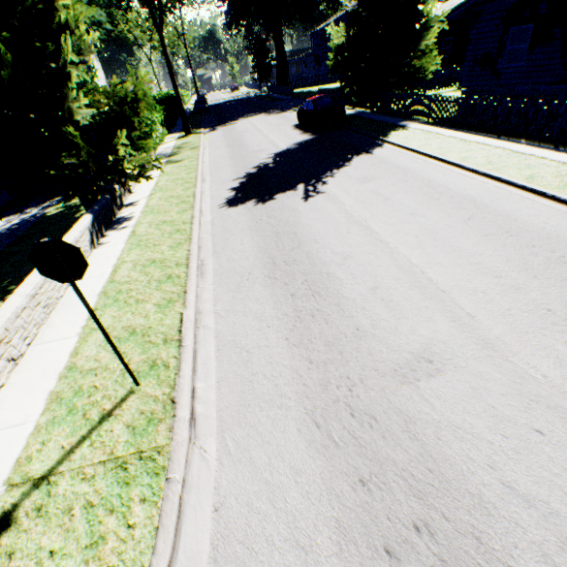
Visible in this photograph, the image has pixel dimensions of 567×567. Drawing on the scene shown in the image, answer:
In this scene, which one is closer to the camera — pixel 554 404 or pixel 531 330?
pixel 554 404

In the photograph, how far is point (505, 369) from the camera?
3968 mm

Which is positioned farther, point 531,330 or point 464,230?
point 464,230

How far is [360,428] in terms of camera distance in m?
3.58

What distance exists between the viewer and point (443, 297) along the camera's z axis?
5.29 meters

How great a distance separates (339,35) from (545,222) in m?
20.4

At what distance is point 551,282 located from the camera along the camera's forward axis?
523 centimetres

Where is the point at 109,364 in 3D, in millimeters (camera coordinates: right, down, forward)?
(-2783, 1300, 4873)

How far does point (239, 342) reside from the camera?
5060 millimetres

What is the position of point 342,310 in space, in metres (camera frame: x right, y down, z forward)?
(1.02, 0.47, 5.35)

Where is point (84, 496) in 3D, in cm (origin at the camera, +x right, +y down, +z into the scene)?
(-214, 230, 325)

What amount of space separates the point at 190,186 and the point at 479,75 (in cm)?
1696

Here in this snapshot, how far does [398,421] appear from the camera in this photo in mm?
3596

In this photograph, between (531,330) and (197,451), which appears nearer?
(197,451)

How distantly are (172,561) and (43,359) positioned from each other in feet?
13.6

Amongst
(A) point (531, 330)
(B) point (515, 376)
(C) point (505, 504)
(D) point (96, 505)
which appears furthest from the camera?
(A) point (531, 330)

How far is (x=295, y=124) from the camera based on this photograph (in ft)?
76.9

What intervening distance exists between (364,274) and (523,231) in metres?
3.67

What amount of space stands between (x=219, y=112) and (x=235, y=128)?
1730 centimetres

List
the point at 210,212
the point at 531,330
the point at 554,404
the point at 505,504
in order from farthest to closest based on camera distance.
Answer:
1. the point at 210,212
2. the point at 531,330
3. the point at 554,404
4. the point at 505,504

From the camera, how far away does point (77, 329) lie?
5.80m

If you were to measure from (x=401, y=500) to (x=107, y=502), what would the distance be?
3.01 metres

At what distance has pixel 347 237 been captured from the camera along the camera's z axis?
24.7 feet
